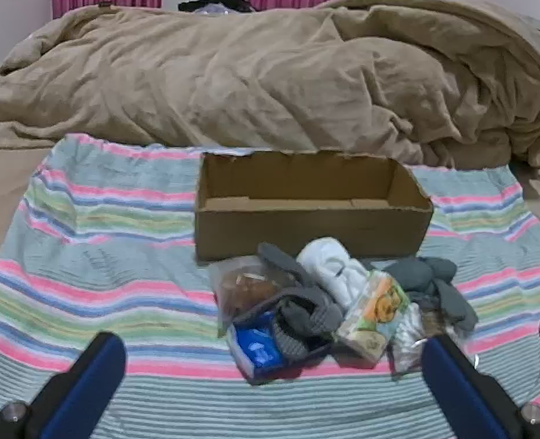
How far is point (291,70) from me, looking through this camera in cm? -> Its depth is about 55 cm.
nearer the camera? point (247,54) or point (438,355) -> The closer one is point (438,355).
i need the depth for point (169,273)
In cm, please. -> 34 cm, roughly.
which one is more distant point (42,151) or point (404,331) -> Point (42,151) is farther.
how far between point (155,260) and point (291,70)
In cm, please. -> Just about 38 cm.
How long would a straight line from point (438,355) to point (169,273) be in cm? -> They're about 28 cm apart.
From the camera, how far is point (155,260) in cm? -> Estimated at 35 cm.
